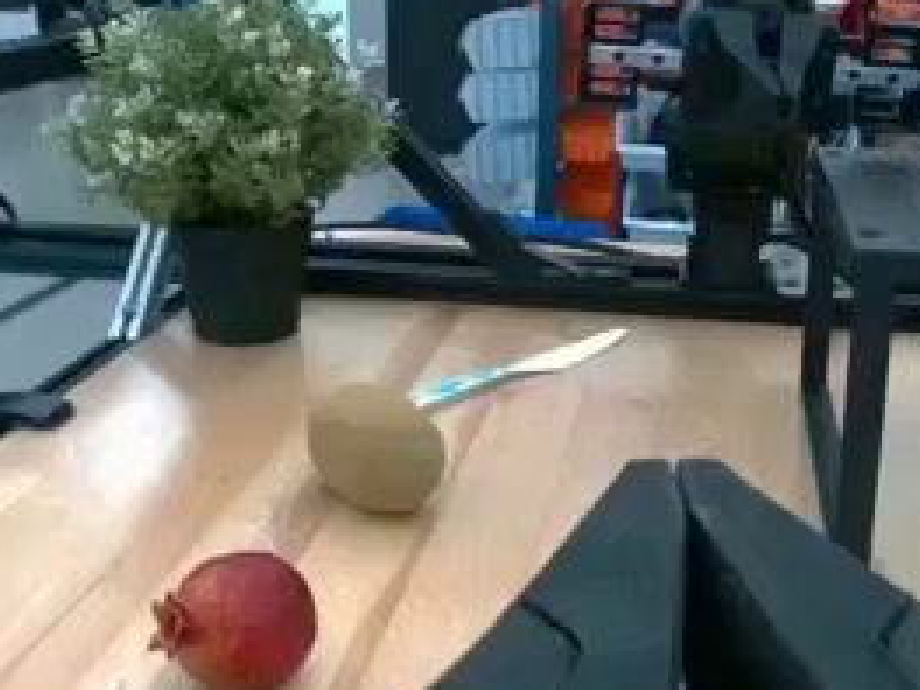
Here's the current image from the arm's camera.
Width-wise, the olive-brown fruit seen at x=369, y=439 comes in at 63 mm.
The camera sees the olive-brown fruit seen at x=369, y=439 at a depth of 486 mm.
